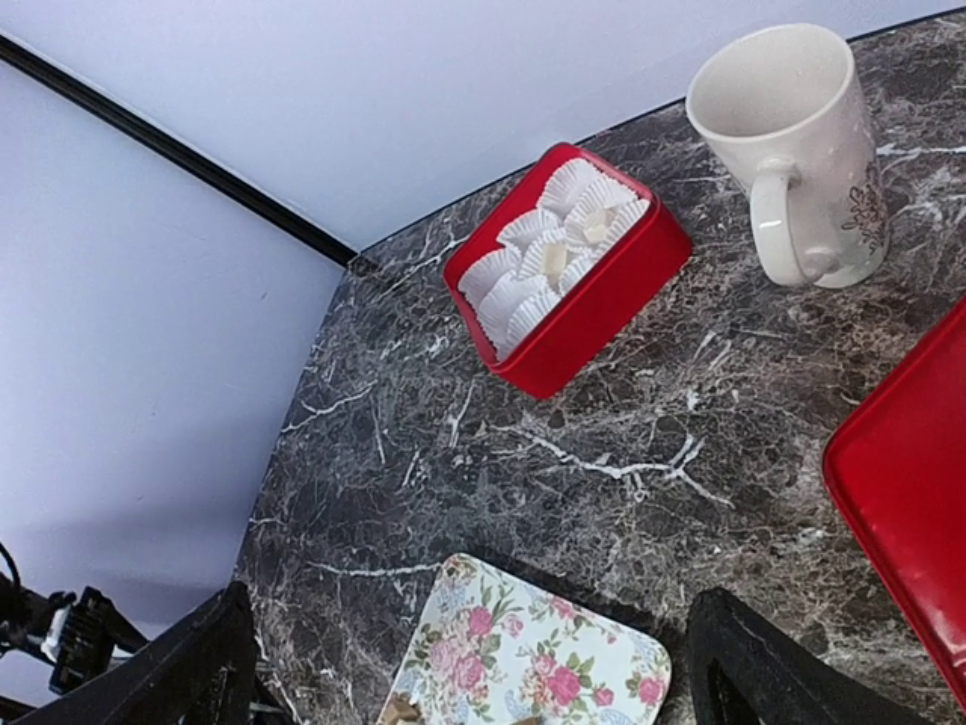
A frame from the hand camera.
**Nudging the cream mug sideways with fingers on its left side in the camera's view: toward the gripper or away from the gripper?**
away from the gripper

**Of the two sideways gaps around the cream mug, is the gap to the left border the smaller one?**
no

